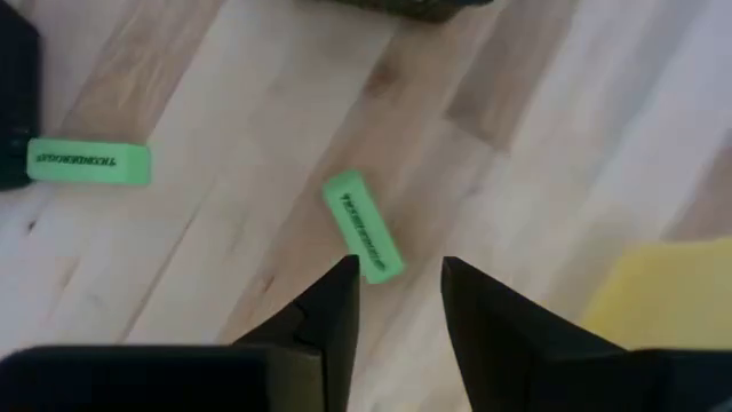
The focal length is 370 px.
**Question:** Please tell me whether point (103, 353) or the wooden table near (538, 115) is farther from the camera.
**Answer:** wooden table near (538, 115)

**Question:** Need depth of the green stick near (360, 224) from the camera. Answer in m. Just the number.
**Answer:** 0.181

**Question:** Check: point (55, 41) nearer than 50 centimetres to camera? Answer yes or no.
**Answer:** yes

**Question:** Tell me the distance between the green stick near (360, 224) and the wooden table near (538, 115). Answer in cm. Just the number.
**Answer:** 10.8

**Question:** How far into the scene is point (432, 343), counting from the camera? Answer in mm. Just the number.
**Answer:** 194

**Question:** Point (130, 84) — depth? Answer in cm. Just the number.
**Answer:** 19.7

